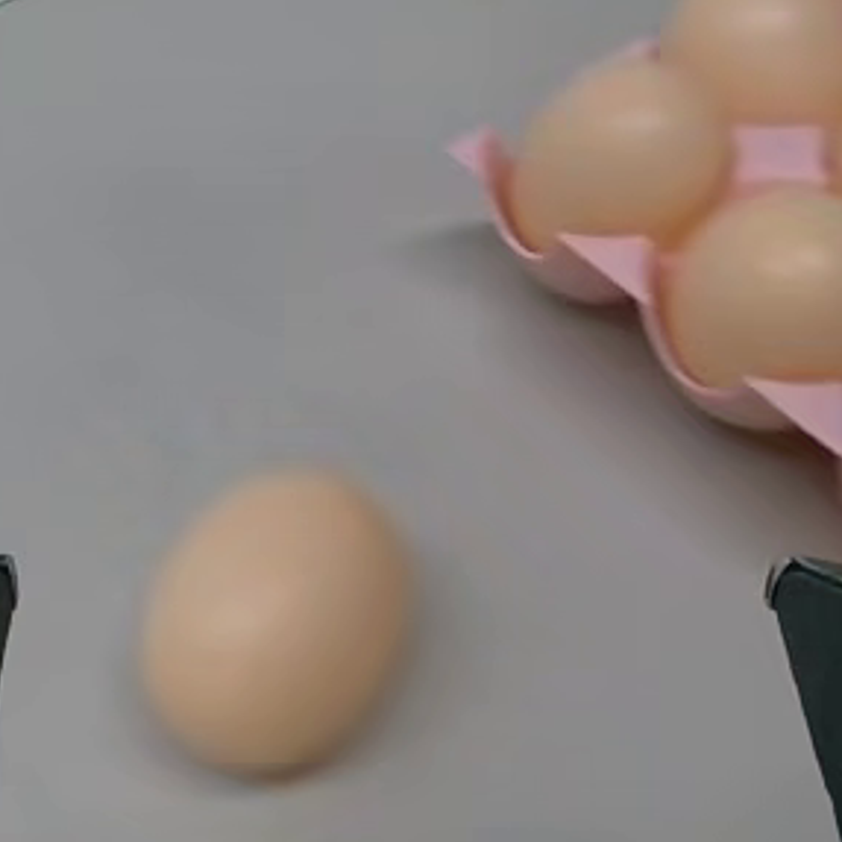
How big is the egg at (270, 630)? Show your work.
Actual size ≈ 4.5 cm
Edge pixels: (176, 735), (380, 508)
Apparent size = √((380 − 176)² + (735 − 508)²) = 305 px
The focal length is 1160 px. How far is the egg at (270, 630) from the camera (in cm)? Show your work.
Distance from the camera = focal length × actual size ÷ apparent size = 1160 × 4.5 ÷ 305 = 17.1 cm
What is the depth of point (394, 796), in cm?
17.2
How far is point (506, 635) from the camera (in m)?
0.19
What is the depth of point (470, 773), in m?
0.17
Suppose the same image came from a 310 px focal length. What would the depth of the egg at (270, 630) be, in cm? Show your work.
Distance from the camera = focal length × actual size ÷ apparent size = 310 × 4.5 ÷ 305 = 4.6 cm
